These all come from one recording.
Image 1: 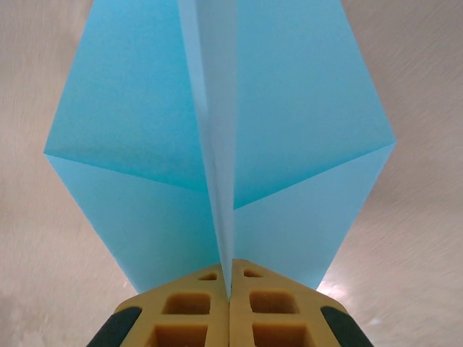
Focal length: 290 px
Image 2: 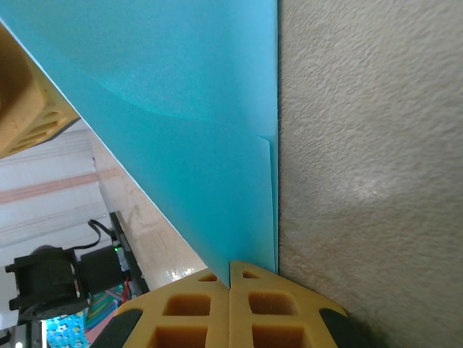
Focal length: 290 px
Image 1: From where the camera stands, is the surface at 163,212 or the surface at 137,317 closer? surface at 137,317
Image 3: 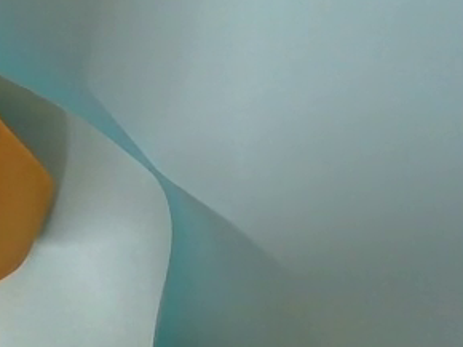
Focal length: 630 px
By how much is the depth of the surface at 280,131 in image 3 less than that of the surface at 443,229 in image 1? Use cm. 3.2
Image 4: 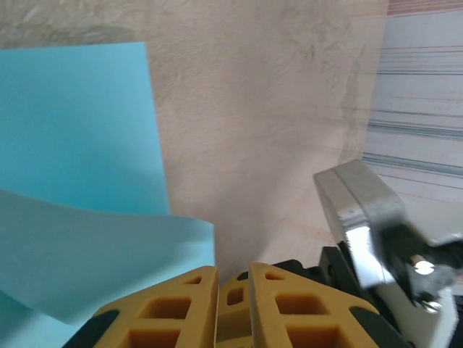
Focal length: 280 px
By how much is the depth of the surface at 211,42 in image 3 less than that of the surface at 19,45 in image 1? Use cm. 5.0
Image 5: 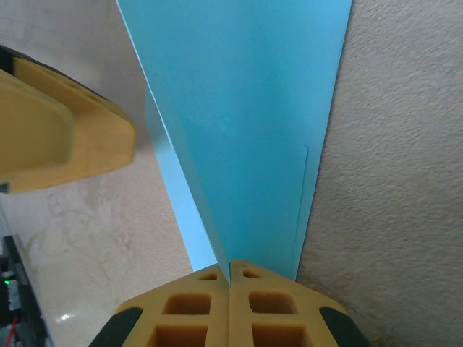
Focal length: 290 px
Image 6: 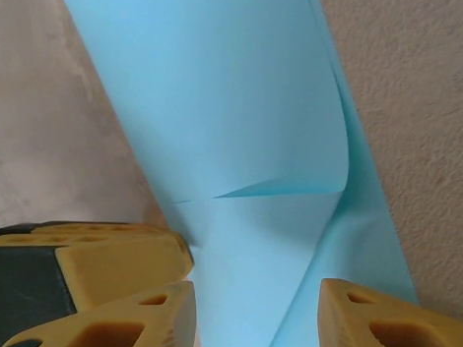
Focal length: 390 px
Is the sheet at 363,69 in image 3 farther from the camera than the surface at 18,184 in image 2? No.
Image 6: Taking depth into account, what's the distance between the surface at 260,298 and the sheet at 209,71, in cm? 7.4
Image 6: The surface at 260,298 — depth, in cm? 12.8
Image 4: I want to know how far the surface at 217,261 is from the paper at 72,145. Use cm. 10.9
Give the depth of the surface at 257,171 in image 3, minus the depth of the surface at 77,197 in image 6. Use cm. -14.9
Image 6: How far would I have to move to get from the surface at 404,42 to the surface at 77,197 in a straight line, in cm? 21.2
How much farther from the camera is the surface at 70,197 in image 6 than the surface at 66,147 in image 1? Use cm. 16.6
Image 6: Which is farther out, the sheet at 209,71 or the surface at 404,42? sheet at 209,71
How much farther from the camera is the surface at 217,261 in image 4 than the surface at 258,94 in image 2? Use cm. 9.8
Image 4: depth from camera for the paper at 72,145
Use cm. 8.1
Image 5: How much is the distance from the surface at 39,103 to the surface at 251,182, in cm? 6.4
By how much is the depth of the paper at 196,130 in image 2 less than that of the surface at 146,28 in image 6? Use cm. 4.9
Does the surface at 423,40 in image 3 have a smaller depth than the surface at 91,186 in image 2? Yes.
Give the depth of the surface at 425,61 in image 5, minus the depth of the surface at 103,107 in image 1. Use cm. -2.0
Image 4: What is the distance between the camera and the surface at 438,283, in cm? 10.1
